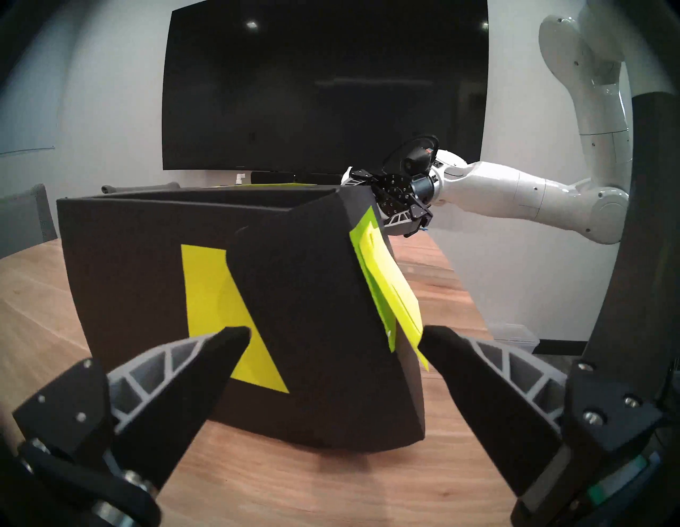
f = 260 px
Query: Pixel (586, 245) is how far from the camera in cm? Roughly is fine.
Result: 120 centimetres.
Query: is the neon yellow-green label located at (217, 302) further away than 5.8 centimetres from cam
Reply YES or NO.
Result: YES.
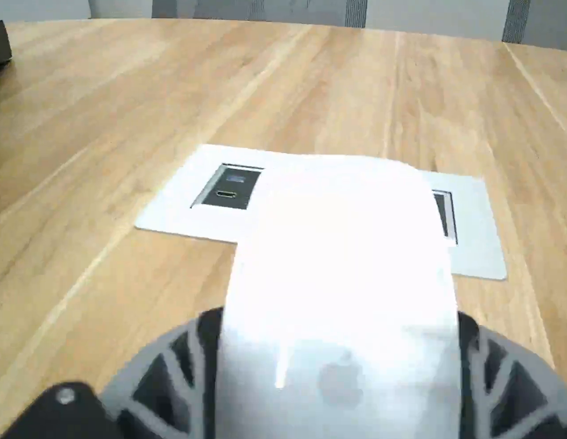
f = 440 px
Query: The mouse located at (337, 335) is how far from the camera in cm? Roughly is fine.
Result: 10 centimetres.
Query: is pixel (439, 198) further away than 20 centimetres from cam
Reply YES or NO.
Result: YES.
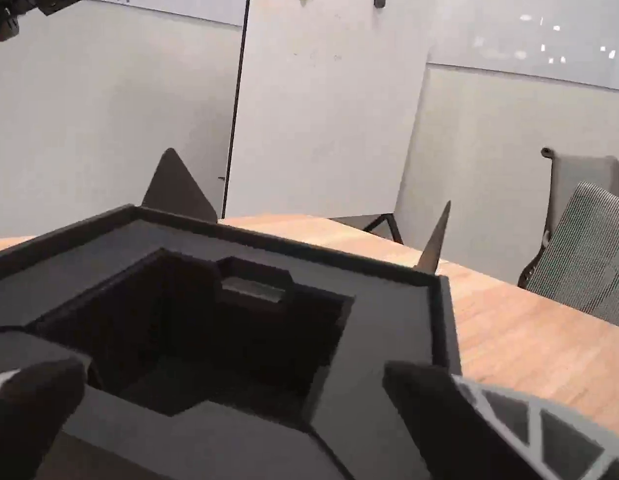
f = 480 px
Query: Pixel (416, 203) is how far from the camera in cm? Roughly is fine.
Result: 297 centimetres.
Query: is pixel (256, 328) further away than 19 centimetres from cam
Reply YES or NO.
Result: YES.
